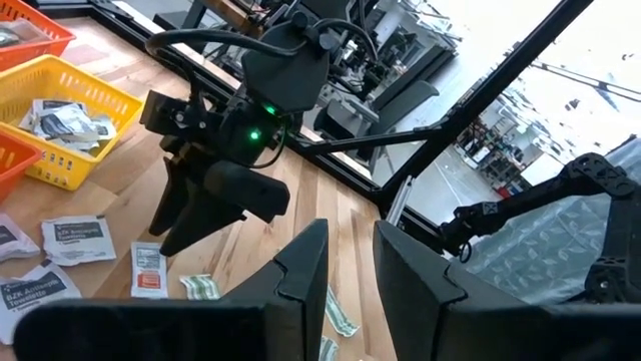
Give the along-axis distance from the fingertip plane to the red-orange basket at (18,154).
Approx. 17.0 cm
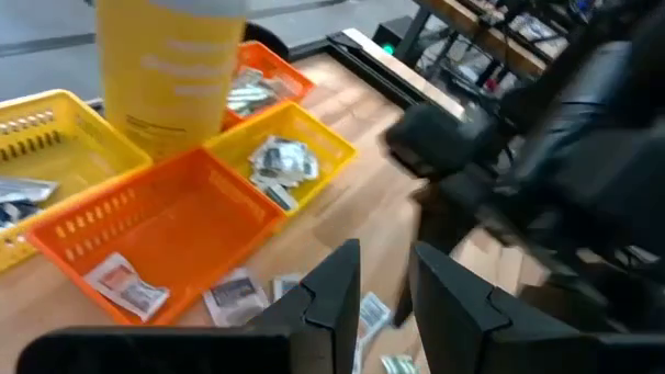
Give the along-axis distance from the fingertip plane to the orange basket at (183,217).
Approx. 22.5 cm
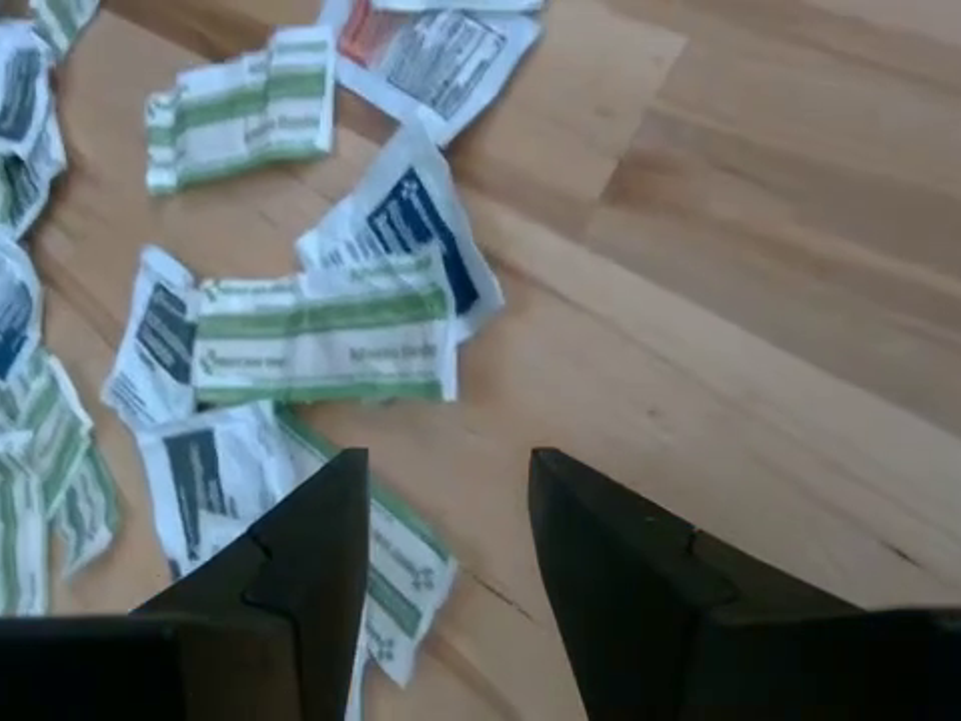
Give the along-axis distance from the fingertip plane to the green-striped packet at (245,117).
Approx. 9.9 cm
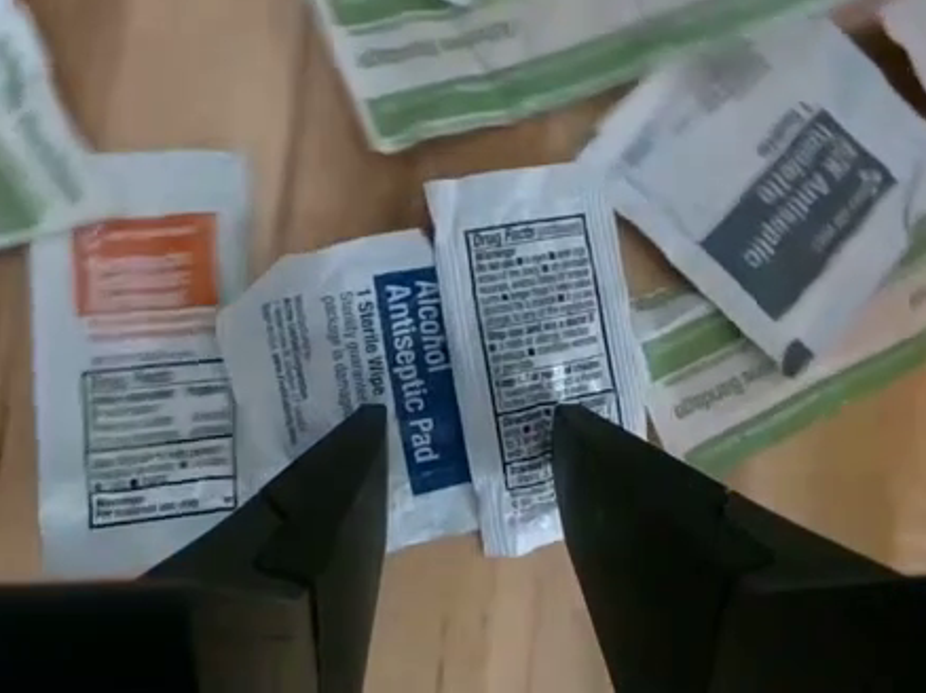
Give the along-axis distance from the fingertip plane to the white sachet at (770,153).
Approx. 2.9 cm
